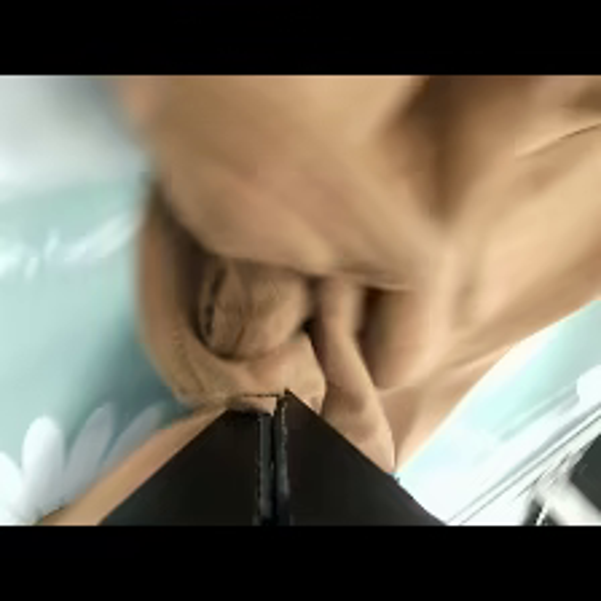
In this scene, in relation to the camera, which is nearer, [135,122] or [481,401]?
[135,122]

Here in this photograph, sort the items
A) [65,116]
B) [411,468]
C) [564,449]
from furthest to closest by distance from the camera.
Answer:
[564,449]
[411,468]
[65,116]

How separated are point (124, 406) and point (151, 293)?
4.6 cm

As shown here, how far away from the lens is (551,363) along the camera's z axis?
19.33 inches

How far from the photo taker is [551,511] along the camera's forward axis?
0.63 m

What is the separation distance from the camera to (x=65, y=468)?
22.5 cm

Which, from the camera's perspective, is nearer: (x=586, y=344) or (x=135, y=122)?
(x=135, y=122)

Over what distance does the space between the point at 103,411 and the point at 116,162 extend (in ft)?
0.30

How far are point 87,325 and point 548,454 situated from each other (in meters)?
0.53

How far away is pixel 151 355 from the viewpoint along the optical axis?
8.77 inches

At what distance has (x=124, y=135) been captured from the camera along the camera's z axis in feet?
0.56

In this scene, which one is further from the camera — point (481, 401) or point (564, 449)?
point (564, 449)

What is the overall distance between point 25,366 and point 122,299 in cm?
3.5

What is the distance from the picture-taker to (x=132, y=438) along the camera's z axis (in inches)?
9.39

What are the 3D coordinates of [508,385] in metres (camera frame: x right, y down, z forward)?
(0.161, 0.052, 0.455)

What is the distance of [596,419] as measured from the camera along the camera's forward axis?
25.63 inches

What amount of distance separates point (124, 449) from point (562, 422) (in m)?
0.47

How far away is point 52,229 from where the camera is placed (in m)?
0.17

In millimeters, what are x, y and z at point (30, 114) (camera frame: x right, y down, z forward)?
(-58, -46, 151)

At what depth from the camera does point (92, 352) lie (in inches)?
8.10

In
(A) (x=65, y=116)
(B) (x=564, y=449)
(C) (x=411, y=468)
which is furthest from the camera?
(B) (x=564, y=449)

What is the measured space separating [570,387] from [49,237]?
497mm

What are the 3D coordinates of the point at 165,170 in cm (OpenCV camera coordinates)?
(-3.3, -4.0, 18.3)
